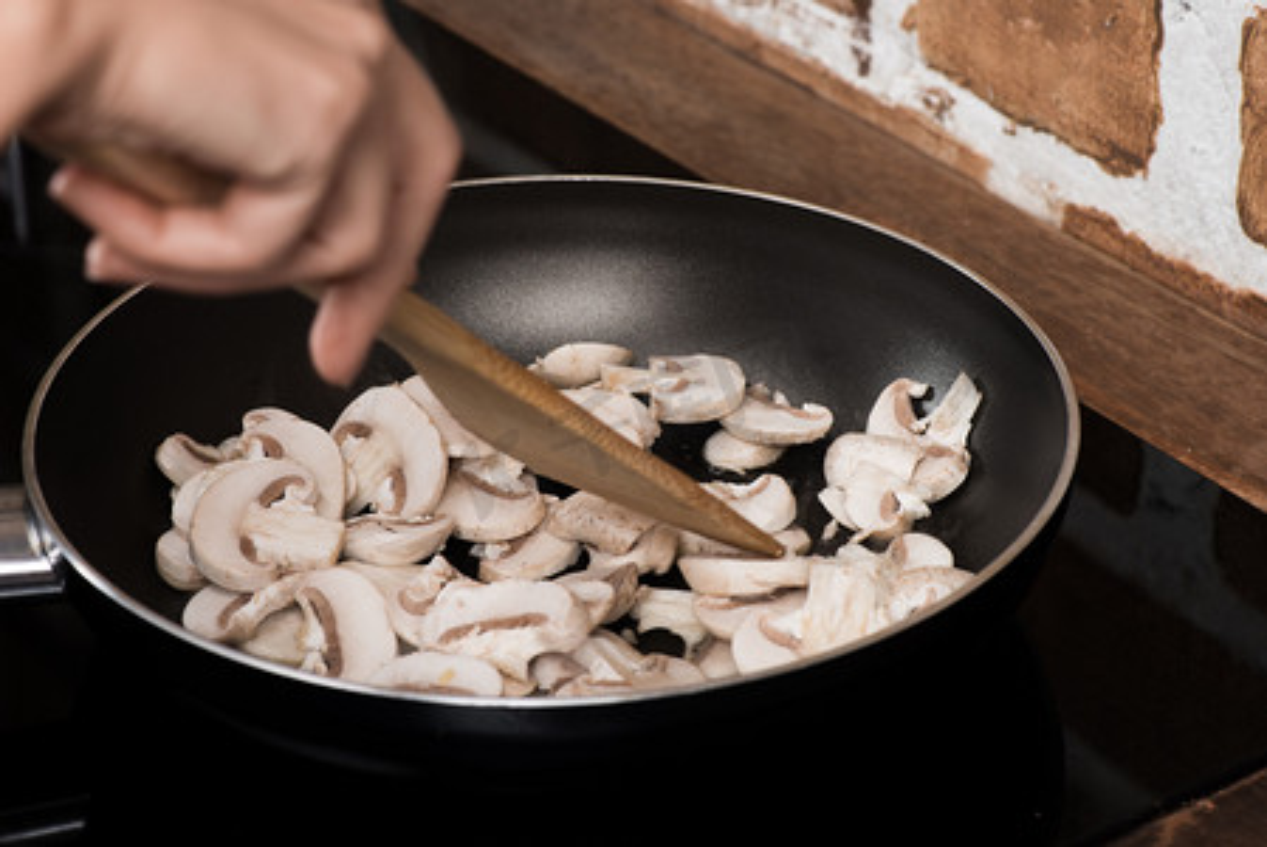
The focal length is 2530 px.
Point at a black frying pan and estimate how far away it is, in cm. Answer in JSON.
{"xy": [531, 306], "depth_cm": 75.9}
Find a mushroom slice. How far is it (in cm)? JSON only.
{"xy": [506, 622], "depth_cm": 61.3}
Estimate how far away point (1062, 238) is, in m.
0.807
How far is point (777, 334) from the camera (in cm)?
74.3
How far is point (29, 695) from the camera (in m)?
0.637
